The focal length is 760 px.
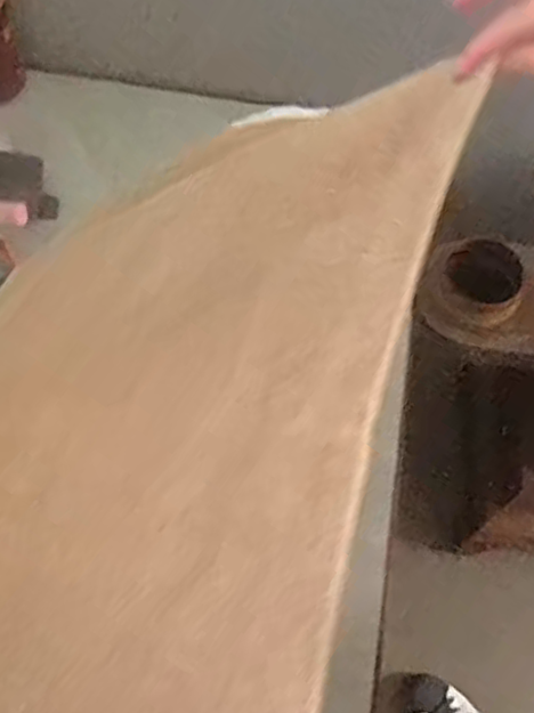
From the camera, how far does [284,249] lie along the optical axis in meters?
0.480

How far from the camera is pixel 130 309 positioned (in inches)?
18.80

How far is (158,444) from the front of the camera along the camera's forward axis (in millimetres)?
442

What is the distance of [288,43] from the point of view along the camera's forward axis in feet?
3.101

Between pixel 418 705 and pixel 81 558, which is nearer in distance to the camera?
pixel 81 558

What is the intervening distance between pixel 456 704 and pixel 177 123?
92.4cm

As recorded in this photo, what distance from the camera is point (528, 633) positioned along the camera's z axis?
1.277 meters

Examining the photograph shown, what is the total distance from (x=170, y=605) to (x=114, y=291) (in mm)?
198

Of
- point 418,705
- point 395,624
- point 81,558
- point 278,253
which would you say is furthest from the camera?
point 395,624

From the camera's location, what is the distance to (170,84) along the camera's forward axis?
99.6 centimetres

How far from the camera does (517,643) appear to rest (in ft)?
4.165

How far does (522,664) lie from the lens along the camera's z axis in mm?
1257

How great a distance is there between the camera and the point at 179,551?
0.416 meters

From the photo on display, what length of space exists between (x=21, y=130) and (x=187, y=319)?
58.7 centimetres

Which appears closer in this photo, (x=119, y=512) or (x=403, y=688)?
(x=119, y=512)

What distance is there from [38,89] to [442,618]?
1.020m

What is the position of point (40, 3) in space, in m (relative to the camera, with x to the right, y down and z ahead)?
(-0.264, -0.411, 0.908)

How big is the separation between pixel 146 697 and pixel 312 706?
9.0 cm

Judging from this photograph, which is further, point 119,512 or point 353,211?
point 353,211

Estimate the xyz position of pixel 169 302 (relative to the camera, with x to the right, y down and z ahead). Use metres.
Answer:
(-0.060, -0.033, 0.472)

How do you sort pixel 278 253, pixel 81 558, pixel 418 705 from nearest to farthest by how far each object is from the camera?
pixel 81 558
pixel 278 253
pixel 418 705

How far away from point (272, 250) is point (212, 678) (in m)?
0.252

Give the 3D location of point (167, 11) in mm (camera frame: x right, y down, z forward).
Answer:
(-119, -409, 926)
